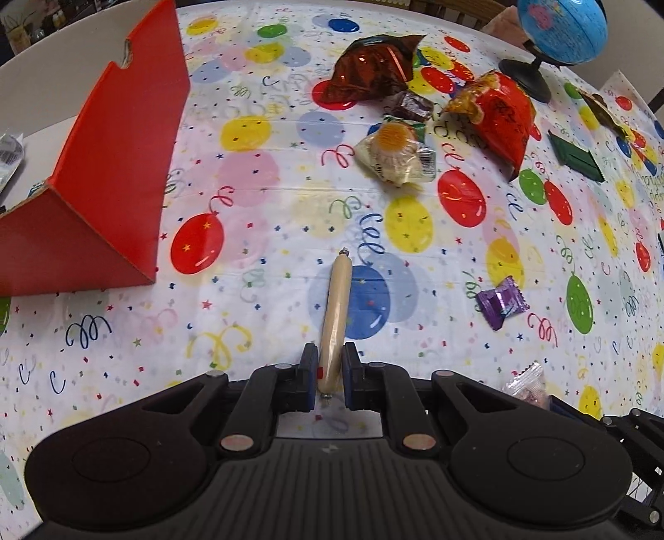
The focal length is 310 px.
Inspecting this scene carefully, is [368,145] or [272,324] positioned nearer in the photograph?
[272,324]

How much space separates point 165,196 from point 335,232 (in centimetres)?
12.2

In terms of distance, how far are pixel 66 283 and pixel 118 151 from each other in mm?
93

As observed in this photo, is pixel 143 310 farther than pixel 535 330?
No

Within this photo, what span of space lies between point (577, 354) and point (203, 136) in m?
0.348

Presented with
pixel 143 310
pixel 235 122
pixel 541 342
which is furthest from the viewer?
pixel 235 122

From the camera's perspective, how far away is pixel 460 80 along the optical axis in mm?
292

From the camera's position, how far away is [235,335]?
0.166m

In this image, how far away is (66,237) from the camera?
3.87 inches

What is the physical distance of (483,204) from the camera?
221 mm

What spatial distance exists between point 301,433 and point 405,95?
0.261 meters

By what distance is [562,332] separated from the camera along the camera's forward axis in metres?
0.192

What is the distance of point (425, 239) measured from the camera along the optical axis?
0.665 ft

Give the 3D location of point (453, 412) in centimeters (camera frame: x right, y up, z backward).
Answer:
(3.4, -3.7, -7.4)

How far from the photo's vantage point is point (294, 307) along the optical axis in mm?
176

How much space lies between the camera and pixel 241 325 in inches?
6.64

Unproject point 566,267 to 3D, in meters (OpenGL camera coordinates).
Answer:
(0.207, 0.008, -0.213)

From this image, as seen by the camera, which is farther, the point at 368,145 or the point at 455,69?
the point at 455,69

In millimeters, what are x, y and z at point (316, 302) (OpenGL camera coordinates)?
(-7, -15, -179)

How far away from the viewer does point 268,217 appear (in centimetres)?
19.4

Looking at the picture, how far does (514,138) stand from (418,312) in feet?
0.575

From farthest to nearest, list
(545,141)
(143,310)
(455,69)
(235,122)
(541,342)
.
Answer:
1. (455,69)
2. (545,141)
3. (235,122)
4. (541,342)
5. (143,310)

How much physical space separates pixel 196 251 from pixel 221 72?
19.8 cm
